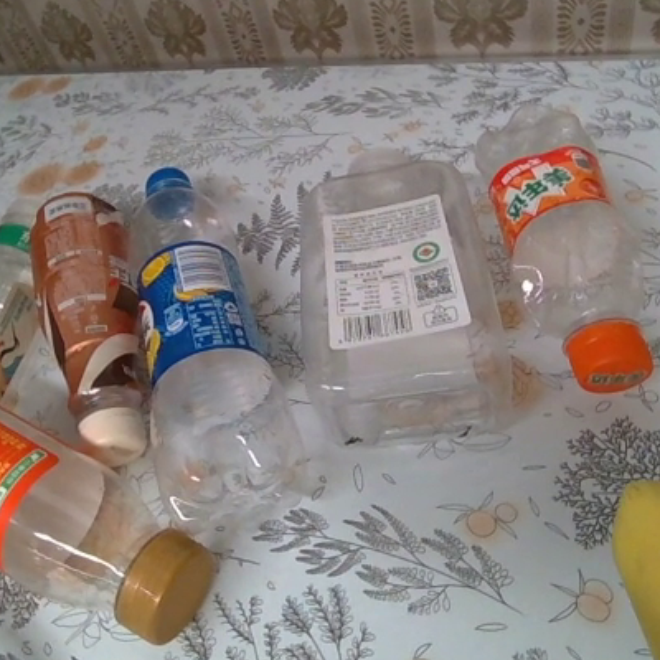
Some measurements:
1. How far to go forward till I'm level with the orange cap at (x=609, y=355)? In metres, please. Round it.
0.15 m or so.
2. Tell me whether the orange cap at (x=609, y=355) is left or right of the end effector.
Right, no doubt.
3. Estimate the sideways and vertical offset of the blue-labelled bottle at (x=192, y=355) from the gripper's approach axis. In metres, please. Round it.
In gripper coordinates, pointing the fingers straight at the blue-labelled bottle at (x=192, y=355) calls for a shift of 0.04 m to the left and 0.08 m down.
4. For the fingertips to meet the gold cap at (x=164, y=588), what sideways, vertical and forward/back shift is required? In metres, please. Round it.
It's 0.05 m to the left, 0.14 m down and 0.10 m forward.
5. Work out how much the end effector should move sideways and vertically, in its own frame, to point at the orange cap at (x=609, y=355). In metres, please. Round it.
In the gripper's frame, pointing the fingers straight at the orange cap at (x=609, y=355) calls for a shift of 0.13 m to the right and 0.07 m down.
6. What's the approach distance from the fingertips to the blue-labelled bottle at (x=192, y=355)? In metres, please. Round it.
0.17 m.
